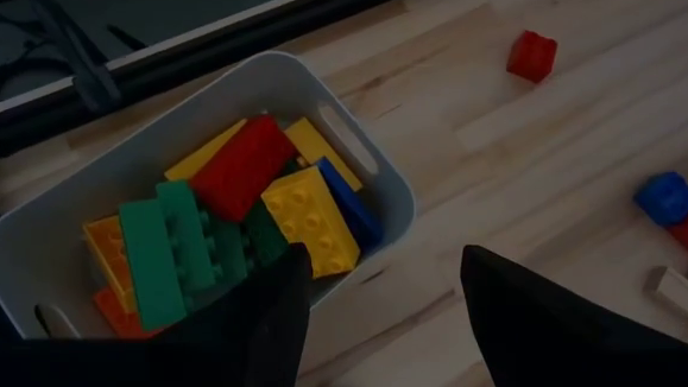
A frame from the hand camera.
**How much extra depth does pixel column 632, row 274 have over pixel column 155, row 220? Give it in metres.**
0.102 m.

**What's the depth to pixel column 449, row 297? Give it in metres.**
0.284 m.

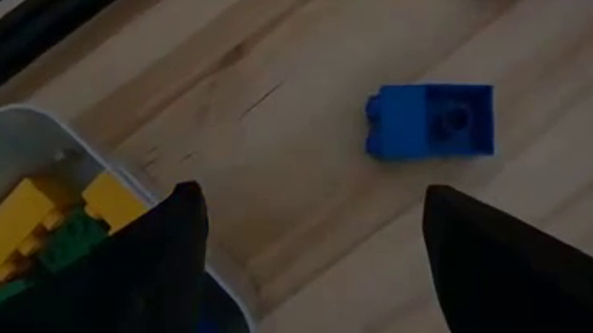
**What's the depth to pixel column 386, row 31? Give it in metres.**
0.268 m.

